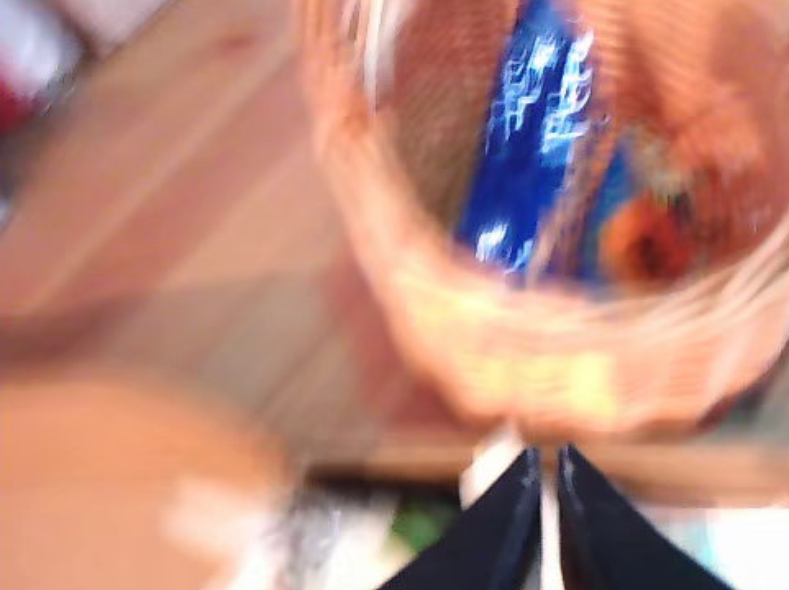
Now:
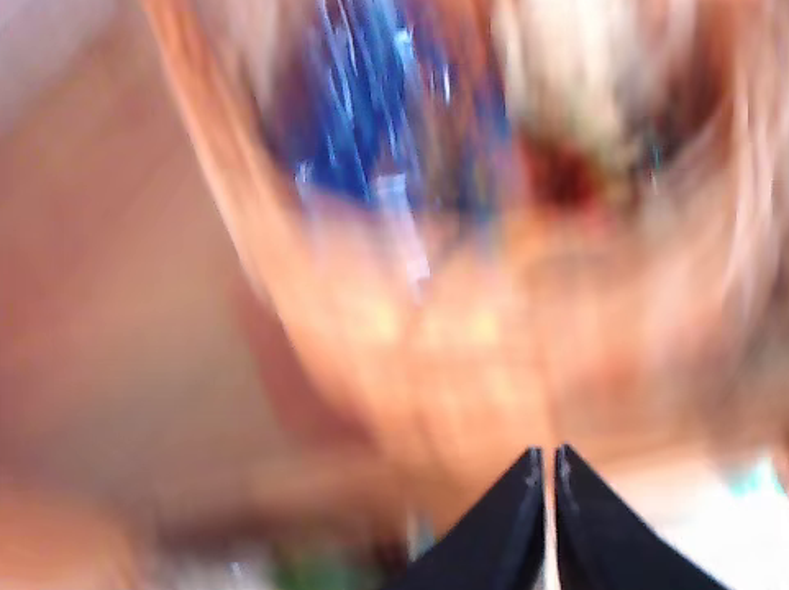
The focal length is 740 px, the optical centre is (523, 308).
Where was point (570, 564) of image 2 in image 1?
on the gripper
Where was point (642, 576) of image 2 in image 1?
on the gripper
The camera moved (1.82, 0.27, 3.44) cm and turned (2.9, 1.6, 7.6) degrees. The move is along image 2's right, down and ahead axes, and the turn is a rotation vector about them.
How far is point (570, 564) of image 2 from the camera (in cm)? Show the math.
In image 1: it moves with the camera, so can't triangulate
Depth ≈ 10.7 cm
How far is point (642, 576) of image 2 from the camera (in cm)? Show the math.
In image 1: it moves with the camera, so can't triangulate
Depth ≈ 8.7 cm
